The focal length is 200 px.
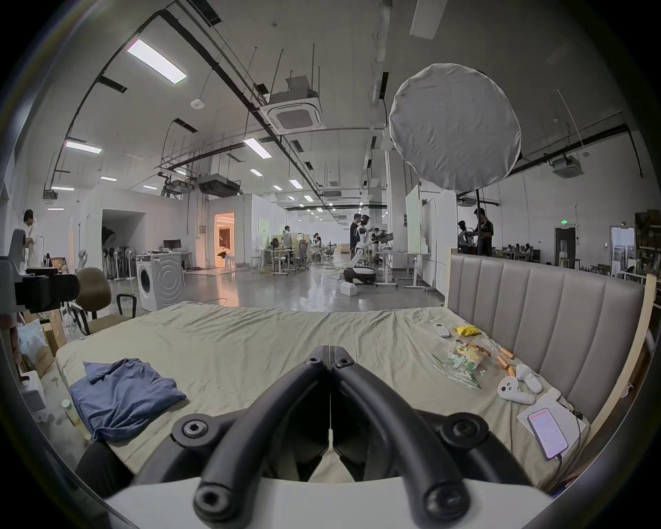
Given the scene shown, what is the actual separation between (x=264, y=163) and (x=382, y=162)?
469.7 cm

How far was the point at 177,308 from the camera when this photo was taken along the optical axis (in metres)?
1.084

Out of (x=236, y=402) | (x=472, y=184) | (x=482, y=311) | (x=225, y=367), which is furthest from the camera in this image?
(x=472, y=184)

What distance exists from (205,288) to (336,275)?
340.9 centimetres

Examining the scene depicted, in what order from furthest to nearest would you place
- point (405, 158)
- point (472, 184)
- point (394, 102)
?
1. point (405, 158)
2. point (472, 184)
3. point (394, 102)

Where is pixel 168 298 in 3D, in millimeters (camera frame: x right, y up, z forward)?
(-2312, -475, 2131)

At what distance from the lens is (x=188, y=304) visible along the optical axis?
3.933ft

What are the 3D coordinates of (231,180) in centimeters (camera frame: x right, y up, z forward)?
(-402.3, 340.3, 683.2)

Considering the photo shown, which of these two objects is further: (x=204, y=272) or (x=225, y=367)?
(x=204, y=272)

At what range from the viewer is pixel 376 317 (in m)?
1.057

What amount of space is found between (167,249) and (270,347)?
2820 millimetres

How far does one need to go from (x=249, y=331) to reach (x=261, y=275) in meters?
4.979

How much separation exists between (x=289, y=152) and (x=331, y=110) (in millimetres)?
1901

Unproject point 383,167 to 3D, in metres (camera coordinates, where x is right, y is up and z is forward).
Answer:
(1.991, 3.693, 6.711)

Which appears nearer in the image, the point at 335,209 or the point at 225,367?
the point at 225,367

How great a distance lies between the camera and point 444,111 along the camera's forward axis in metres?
0.747

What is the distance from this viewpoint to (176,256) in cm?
228.9

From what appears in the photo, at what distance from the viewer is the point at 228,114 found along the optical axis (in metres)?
4.229

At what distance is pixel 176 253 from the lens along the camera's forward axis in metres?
2.304

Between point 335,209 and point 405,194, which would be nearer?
point 405,194

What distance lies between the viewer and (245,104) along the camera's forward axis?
2.598 metres

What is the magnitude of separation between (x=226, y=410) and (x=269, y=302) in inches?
109.22

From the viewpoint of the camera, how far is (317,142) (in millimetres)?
6552
